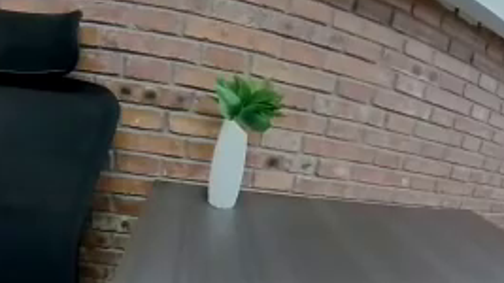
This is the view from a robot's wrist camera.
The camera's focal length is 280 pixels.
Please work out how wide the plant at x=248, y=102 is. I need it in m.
Approximately 0.133 metres
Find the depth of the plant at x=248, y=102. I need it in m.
Approximately 0.579 metres
